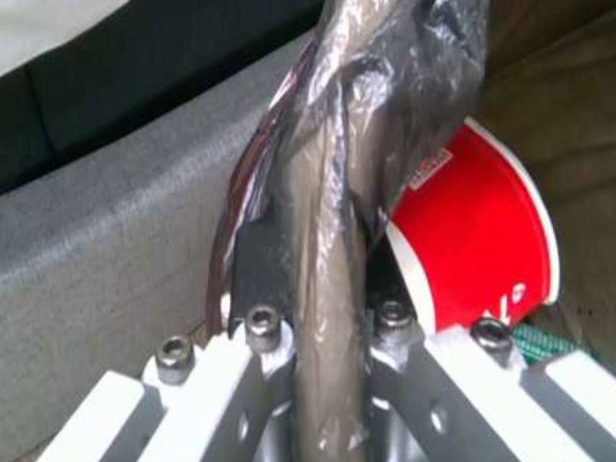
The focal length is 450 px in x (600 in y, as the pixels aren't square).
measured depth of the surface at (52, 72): 25 centimetres
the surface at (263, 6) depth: 33 centimetres
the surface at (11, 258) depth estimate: 25 centimetres
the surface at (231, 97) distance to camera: 34 centimetres
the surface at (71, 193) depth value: 28 centimetres
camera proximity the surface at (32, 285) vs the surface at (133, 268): the surface at (32, 285)
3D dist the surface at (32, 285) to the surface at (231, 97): 17 centimetres
